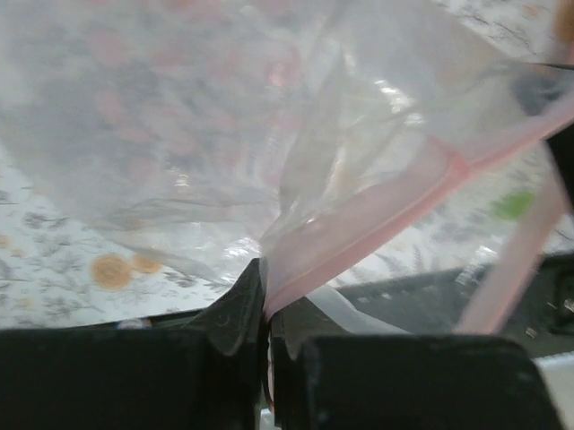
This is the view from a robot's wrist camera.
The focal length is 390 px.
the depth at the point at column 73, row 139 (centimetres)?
Its depth is about 34.4 centimetres.

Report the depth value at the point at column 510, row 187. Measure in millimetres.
401 millimetres or so.

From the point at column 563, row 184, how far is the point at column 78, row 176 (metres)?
Best guess: 0.366 metres.

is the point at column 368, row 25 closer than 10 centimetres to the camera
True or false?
false

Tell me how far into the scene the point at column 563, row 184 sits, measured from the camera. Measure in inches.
Depth: 6.8 inches.

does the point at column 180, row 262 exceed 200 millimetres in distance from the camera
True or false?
true

